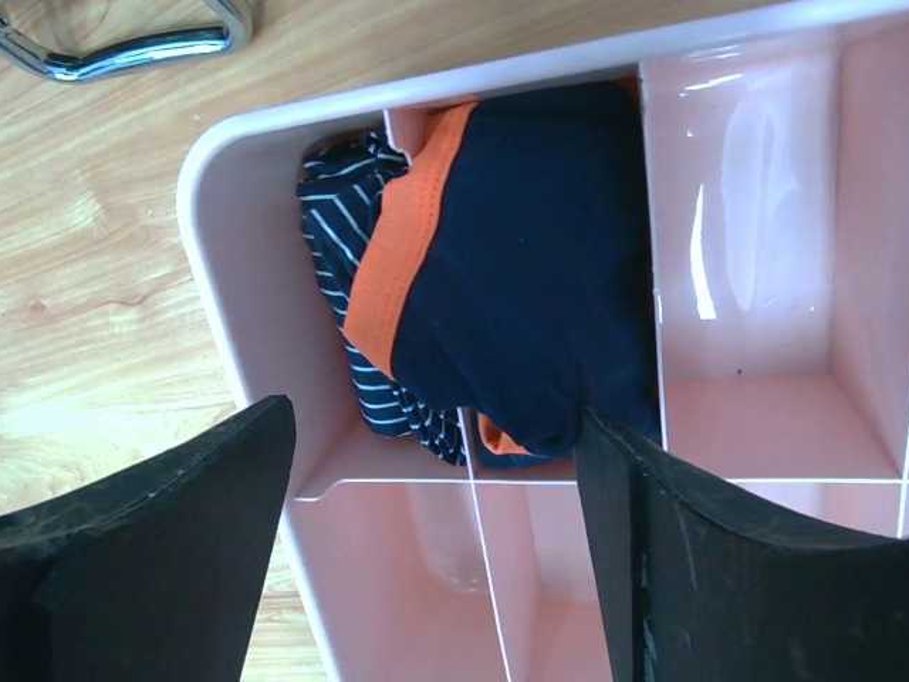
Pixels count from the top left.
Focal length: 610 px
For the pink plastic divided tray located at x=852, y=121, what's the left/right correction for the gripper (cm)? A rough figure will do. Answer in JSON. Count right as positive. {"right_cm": 12}
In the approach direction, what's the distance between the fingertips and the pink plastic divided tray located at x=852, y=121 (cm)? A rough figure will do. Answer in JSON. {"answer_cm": 8}
